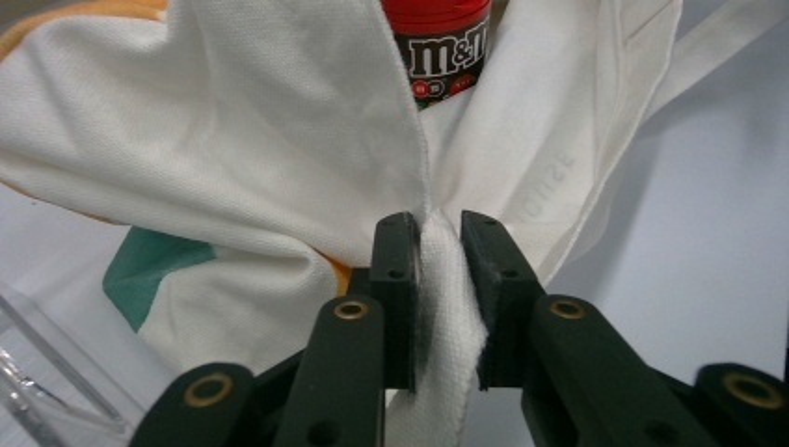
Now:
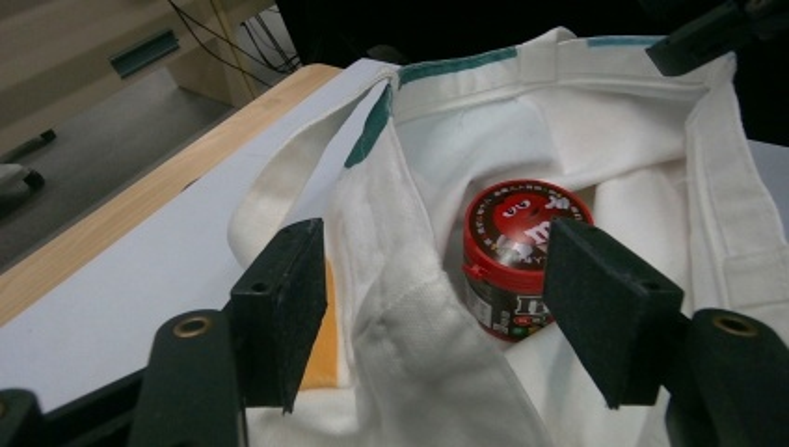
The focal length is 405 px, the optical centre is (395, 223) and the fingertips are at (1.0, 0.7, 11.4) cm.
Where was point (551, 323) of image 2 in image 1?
[453, 98]
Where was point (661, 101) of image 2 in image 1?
out of view
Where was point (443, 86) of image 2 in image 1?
out of view
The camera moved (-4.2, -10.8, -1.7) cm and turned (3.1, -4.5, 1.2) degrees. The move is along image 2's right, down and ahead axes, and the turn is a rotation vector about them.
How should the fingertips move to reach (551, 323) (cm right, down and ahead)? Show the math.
Match in image 1: (453, 98)
Lens distortion: small
With the camera's turn undone = (453, 98) rotated by (-3.1, 4.5, -1.2) degrees = (482, 119)
Disparity in y = 119 - 323 = -204 px
Pixels from centre = 119 - 223 = -104 px
Depth = (focal length * move down - pixels from centre * move ahead) / disparity = (405 * (-10.8) - (-104) * (-1.7)) / (-204) = (-4374 - 176.8) / (-204) = -4550.8 / (-204) = 22.3 cm
Right of the camera = (x - centre x) * depth / focal length = (551 - 395) * 22.3 / 405 = 8.6 cm
Down from the camera = (y - centre y) * depth / focal length = (323 - 223) * 22.3 / 405 = 5.5 cm
Offset = (right, down, depth) - fingertips = (8.6, 5.5, 22.3) - (1.0, 0.7, 11.4) = (7.6, 4.8, 10.9) cm
Is that point where the fingertips would close? no
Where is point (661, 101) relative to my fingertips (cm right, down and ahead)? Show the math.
Match in image 1: out of view, so can't triangulate
Depth by eye ≈ 26.5 cm
Right of the camera ≈ 17.6 cm
Down from the camera ≈ -8.0 cm
Offset = (right, down, depth) - fingertips = (17.6, -8.0, 26.5) - (1.0, 0.7, 11.4) = (16.6, -8.7, 15.1) cm
Is that point where the fingertips would close? no
